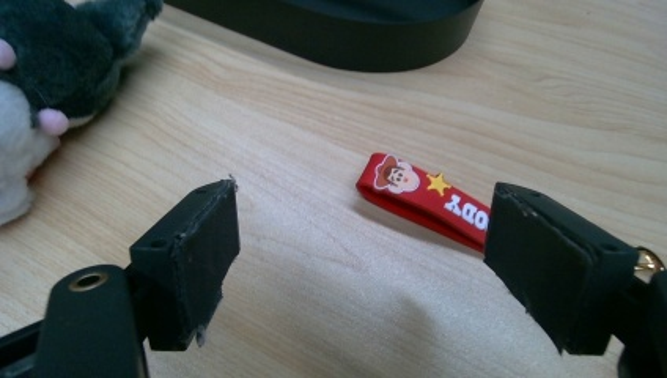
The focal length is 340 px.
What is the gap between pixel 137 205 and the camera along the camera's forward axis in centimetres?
13.6

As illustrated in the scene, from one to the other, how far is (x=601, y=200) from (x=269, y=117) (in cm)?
15.9

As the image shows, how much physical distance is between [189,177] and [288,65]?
0.281 feet

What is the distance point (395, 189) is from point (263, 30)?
124mm

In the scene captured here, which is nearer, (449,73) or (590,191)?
(590,191)

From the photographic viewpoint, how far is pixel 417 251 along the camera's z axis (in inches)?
5.27

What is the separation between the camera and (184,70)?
0.181 metres

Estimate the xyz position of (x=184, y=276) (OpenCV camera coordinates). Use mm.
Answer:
(-29, 17, 66)

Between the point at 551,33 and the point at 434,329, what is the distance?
0.219 m

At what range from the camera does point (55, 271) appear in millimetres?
119

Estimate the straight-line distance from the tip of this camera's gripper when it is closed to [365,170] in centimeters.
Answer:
3.1

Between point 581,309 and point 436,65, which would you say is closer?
point 581,309

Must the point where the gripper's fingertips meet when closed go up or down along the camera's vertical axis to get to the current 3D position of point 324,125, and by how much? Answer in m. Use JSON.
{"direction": "up", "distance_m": 0.037}

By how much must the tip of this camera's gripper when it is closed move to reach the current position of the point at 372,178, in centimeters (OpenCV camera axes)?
(0.7, -1.0, 2.3)

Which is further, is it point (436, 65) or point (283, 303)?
point (436, 65)

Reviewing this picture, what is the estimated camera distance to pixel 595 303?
6.5 cm

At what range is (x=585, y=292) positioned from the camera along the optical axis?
0.210ft

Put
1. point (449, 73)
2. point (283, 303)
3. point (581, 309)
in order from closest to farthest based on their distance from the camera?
1. point (581, 309)
2. point (283, 303)
3. point (449, 73)

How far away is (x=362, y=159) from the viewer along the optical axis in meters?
0.157

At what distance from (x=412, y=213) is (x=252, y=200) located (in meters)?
0.066

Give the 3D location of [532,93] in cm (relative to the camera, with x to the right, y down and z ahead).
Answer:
(11.3, -5.4, 19.2)

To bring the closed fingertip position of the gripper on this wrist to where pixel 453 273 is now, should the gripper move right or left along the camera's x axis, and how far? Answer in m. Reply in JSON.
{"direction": "right", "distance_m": 0.037}

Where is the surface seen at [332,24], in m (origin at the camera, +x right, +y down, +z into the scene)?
(0.000, -0.082, 0.169)

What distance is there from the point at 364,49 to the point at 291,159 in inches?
2.87

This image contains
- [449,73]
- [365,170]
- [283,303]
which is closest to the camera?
[283,303]

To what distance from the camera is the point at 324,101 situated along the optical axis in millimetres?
176

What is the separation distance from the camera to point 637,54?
0.727 feet
